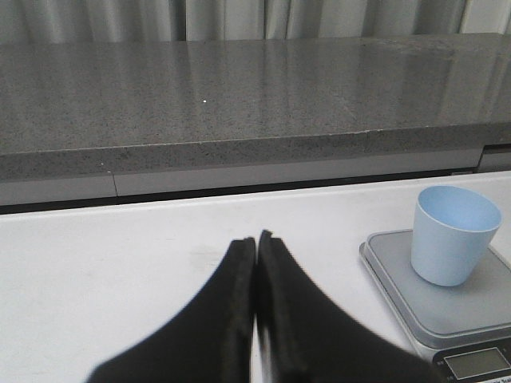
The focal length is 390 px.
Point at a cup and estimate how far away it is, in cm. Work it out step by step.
Position in the image: (444, 251)
Endpoints: (440, 285), (464, 188)
Size in pixels = sqrt((464 - 440)^2 + (285 - 188)^2) = 100 px
True size ≈ 10.1 cm
Depth = focal length * true size / size in pixels = 390 * 10.1 / 100 = 39.4 cm
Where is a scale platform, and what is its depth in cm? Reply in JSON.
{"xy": [441, 318], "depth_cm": 37.3}
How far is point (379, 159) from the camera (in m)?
0.63
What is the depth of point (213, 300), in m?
0.08
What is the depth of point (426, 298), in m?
0.39
